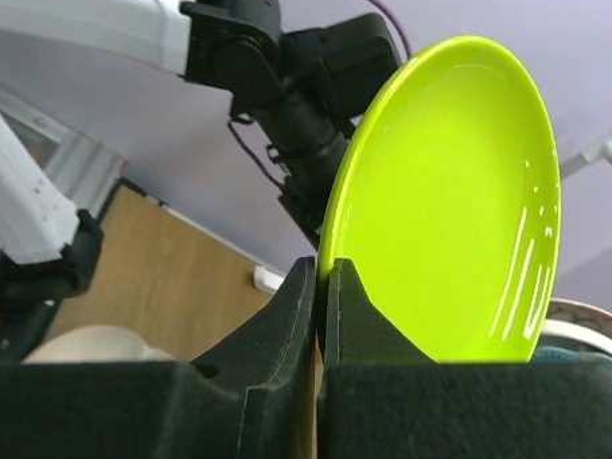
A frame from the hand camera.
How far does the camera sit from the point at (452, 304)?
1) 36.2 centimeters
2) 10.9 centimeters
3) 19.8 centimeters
3)

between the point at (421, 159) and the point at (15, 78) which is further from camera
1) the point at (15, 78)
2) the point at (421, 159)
1)

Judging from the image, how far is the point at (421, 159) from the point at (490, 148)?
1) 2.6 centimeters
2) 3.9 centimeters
2)

